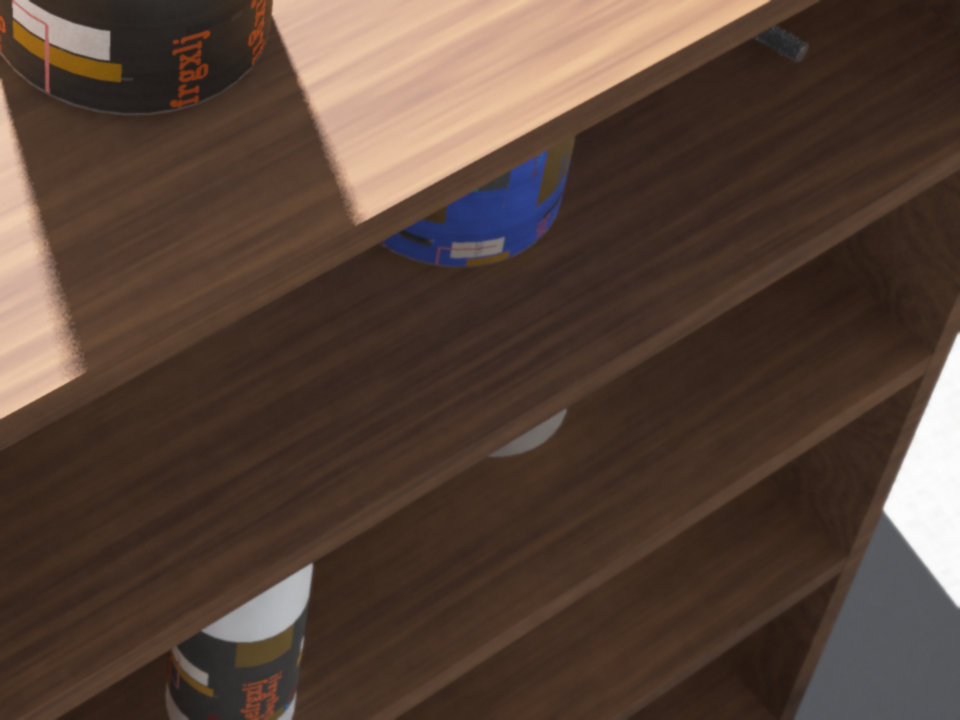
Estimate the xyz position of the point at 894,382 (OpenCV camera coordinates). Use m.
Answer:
(0.160, 0.009, 1.053)

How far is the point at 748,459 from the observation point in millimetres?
1019

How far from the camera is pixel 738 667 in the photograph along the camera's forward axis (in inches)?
51.05

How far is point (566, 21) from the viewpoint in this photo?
73.8cm

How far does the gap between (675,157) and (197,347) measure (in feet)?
0.587

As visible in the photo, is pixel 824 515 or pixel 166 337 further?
pixel 824 515

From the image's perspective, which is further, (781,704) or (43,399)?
(781,704)

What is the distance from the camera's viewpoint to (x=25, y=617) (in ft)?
2.543

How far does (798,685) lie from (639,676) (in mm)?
164

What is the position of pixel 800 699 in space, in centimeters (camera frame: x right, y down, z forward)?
(15.1, 16.0, 128.7)

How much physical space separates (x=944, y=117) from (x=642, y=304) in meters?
0.141

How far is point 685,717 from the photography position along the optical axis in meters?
1.286

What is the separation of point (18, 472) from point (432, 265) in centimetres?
15.1

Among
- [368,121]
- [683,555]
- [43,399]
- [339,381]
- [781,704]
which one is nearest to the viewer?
[43,399]

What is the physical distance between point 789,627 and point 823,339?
22.5 cm

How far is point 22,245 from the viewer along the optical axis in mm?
670

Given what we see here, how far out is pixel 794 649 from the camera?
4.093ft

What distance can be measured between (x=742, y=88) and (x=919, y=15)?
0.256ft

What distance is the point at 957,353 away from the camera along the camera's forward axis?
2.357 m

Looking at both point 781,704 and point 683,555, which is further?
point 781,704

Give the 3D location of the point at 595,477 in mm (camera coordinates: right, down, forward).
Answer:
(43, 43, 1006)

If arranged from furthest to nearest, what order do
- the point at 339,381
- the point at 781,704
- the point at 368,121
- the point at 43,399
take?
the point at 781,704, the point at 339,381, the point at 368,121, the point at 43,399

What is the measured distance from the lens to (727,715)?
4.229ft
